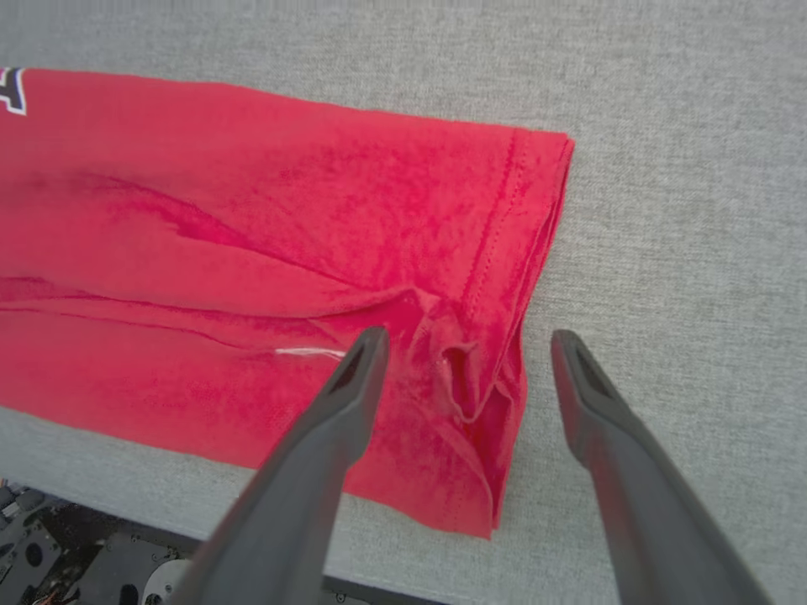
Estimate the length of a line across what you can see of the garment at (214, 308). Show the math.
True span ≈ 14.1 cm
Opposite edges: (194, 453), (247, 89)
Span in pixels = √((247 − 194)² + (453 − 89)²) = 368 px
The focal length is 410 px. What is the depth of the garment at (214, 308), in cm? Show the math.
Distance = focal length × true span ÷ span in pixels = 410 × 14.1 ÷ 368 = 15.7 cm
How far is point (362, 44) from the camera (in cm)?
15.4
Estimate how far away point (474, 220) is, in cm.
13.6
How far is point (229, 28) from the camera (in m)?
0.162
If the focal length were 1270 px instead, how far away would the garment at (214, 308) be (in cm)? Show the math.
Distance = focal length × true span ÷ span in pixels = 1270 × 14.1 ÷ 368 = 48.7 cm
